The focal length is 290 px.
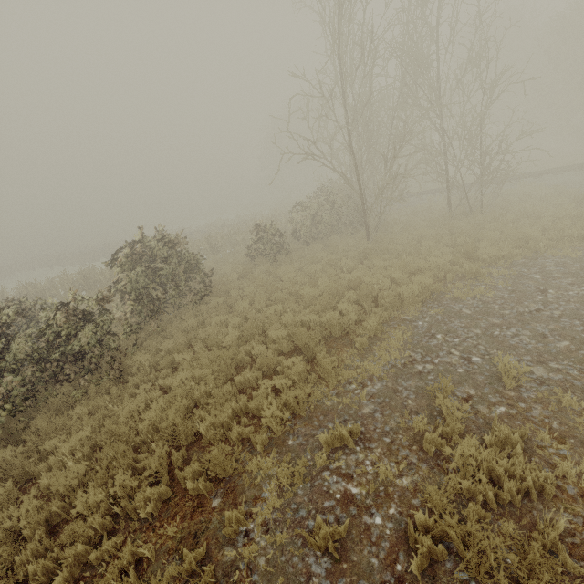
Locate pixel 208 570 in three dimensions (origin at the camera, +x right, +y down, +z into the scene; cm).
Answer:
(-97, 322, 338)

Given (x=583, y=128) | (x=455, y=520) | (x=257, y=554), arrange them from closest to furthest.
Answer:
(x=455, y=520) < (x=257, y=554) < (x=583, y=128)

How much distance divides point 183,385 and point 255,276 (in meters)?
7.39

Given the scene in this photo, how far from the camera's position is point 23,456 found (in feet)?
18.3

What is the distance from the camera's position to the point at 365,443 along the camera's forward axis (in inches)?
187

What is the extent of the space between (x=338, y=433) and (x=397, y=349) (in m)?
2.59

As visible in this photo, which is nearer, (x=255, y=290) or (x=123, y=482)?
(x=123, y=482)

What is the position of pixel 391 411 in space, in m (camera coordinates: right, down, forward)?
(1.77, 2.13, 5.23)

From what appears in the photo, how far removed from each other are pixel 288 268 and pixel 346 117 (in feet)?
22.9

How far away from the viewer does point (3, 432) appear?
6.45 m

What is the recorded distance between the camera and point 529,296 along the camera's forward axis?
302 inches

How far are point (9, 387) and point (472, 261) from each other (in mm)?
13423

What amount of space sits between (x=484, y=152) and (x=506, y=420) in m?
13.6

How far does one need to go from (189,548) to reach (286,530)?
1.32m

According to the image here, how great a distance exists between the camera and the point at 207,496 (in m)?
4.48

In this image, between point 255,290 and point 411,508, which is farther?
point 255,290

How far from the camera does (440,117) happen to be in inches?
551

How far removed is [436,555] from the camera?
3.18 metres

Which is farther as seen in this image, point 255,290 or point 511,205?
point 511,205

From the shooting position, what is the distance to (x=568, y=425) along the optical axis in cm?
428

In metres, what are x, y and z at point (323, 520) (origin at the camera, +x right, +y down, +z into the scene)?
(0.41, 3.01, 3.84)

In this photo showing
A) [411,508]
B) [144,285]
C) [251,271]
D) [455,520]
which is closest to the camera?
[455,520]

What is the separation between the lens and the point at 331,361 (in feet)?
22.2
